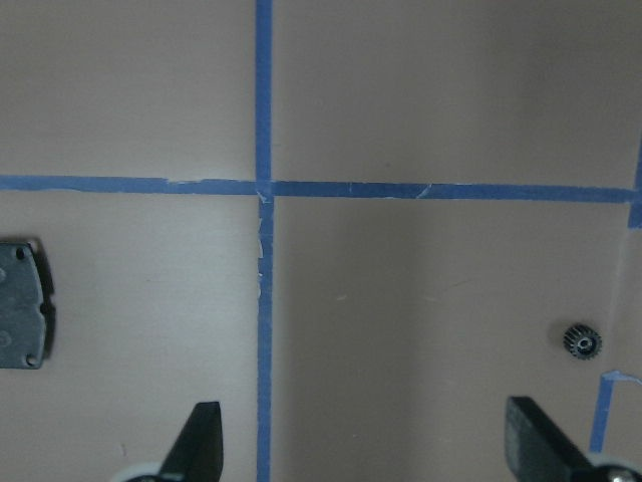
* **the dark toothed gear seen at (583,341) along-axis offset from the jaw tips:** 16 centimeters
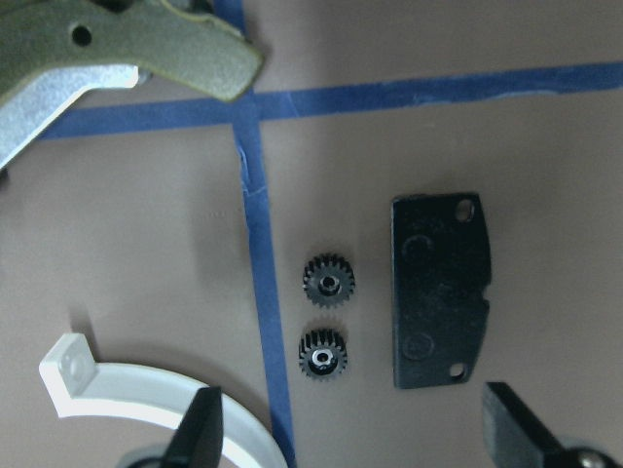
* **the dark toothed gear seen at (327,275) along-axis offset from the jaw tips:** 3 centimeters
